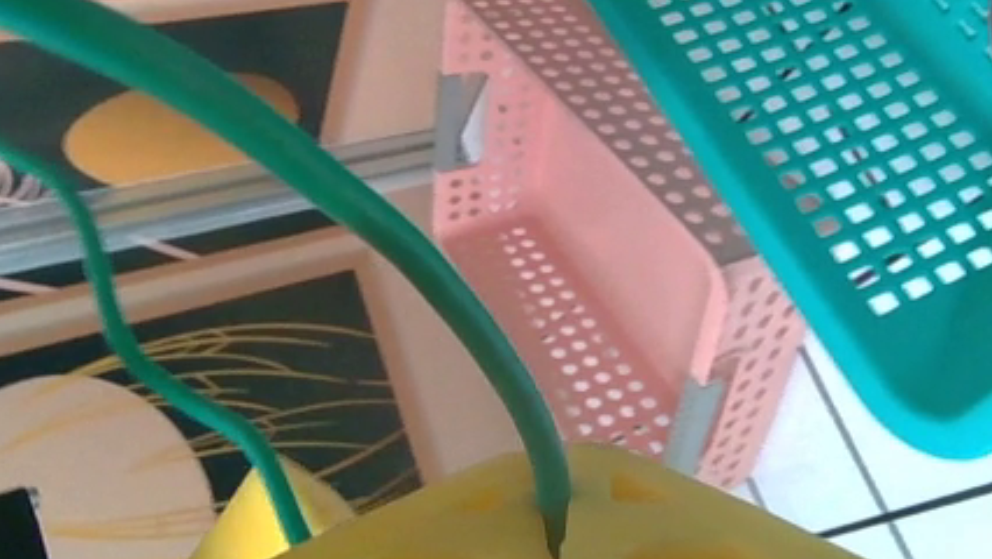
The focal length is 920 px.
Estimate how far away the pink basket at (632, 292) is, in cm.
55.3
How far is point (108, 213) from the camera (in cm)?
77.0
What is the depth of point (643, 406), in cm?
57.2
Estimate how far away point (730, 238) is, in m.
0.40
